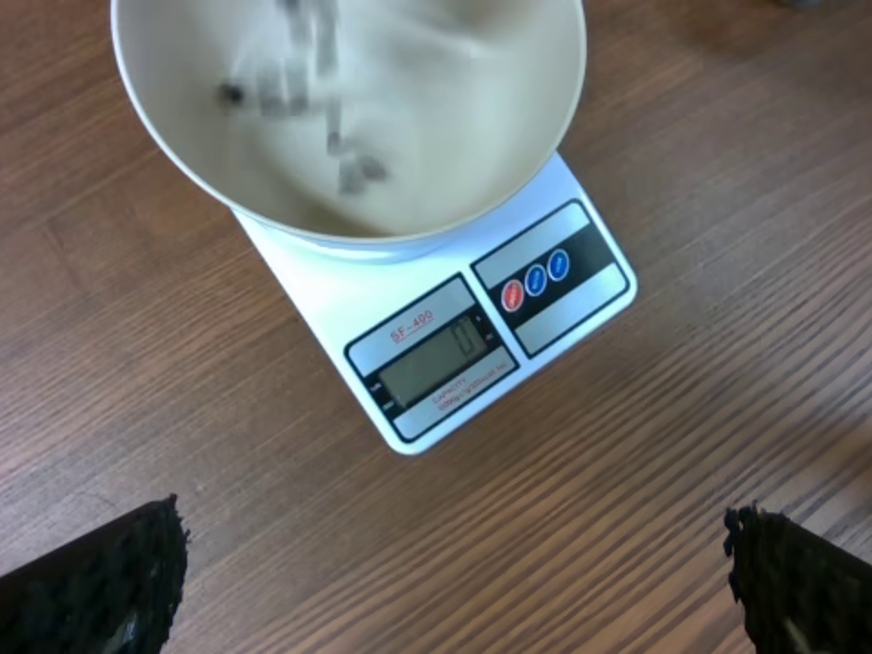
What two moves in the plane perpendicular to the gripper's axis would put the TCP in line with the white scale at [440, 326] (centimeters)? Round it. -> 1 cm to the left / 5 cm down
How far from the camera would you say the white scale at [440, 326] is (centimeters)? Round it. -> 28 cm
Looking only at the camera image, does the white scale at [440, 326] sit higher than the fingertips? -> yes
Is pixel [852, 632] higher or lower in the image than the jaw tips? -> lower
